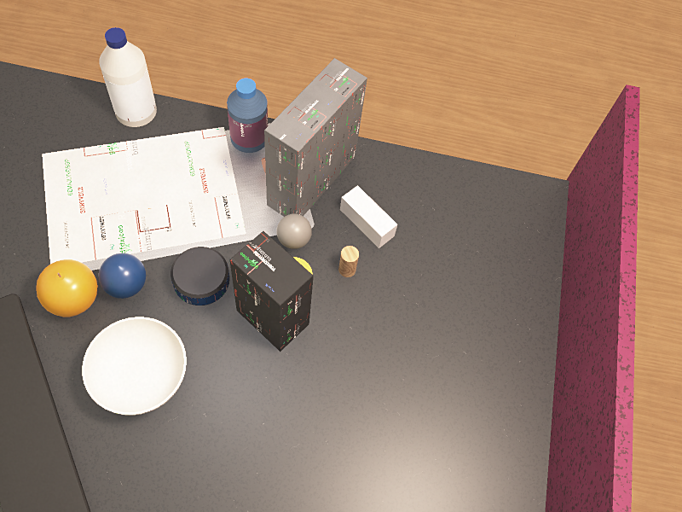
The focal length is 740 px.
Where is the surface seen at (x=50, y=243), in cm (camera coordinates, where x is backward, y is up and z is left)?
(-114.0, 1.9, 44.4)

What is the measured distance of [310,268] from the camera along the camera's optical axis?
1.132m

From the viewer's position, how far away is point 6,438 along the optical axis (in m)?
0.993

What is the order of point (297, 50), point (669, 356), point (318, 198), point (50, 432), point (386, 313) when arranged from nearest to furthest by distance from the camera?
point (50, 432) < point (386, 313) < point (318, 198) < point (669, 356) < point (297, 50)

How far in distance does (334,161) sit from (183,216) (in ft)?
0.832

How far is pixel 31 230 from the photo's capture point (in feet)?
3.766

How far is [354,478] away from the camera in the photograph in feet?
3.327

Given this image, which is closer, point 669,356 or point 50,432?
point 50,432

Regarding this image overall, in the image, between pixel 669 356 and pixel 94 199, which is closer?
pixel 94 199

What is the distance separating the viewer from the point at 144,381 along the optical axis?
105.0 centimetres

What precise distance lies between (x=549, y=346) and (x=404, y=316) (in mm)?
223

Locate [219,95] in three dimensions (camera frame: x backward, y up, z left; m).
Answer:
(-2.433, 0.525, 0.397)

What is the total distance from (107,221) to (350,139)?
402 millimetres

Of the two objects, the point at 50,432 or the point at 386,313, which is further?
the point at 386,313

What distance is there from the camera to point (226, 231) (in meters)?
1.171

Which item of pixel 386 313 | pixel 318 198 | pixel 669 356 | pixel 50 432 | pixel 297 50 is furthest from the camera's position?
pixel 297 50

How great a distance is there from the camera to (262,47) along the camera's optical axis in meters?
2.538

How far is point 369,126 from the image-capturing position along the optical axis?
2.419 metres

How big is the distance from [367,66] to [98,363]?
68.79 inches

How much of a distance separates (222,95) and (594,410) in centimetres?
182.4

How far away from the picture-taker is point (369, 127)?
241.7 cm

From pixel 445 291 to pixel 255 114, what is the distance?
0.403 meters

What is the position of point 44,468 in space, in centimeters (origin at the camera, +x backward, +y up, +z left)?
(-97.9, -28.0, 39.0)
